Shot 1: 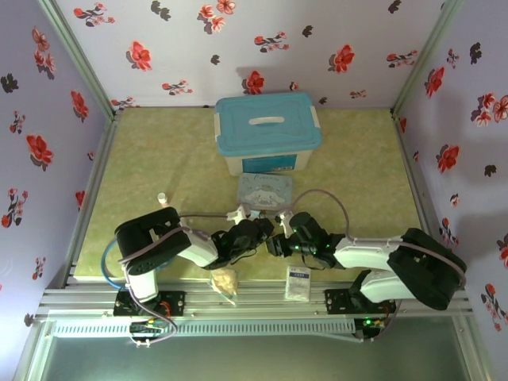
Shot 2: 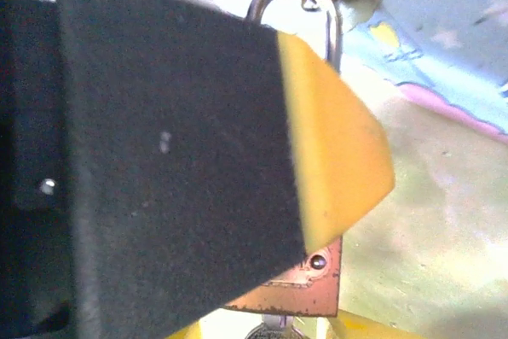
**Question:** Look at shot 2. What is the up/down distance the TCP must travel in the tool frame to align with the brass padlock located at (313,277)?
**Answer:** Offset is 2.6cm up.

